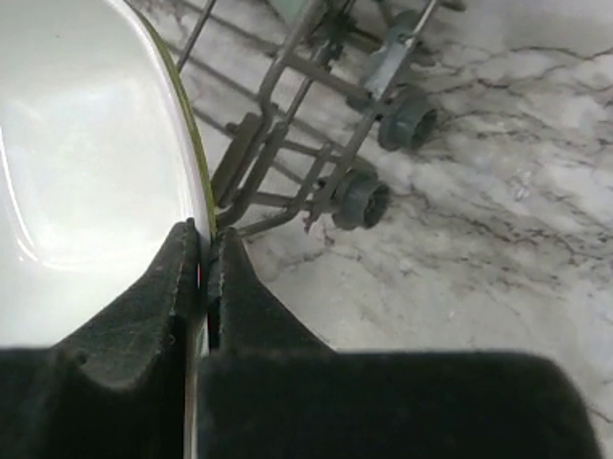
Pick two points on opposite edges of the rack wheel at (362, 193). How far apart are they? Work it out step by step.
Physical size ≈ 2.8 cm
Opposite edges: (360, 225), (364, 171)
Size in the image = √((364 − 360)² + (225 − 171)²) = 54 px
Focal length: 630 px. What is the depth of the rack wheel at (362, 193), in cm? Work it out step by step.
Distance = focal length × physical size ÷ size in the image = 630 × 2.8 ÷ 54 = 32.7 cm
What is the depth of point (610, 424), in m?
0.272
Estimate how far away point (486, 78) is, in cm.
32.3
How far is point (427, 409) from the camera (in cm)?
3.2
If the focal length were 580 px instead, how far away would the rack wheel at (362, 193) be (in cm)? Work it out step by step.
Distance = focal length × physical size ÷ size in the image = 580 × 2.8 ÷ 54 = 30.1 cm
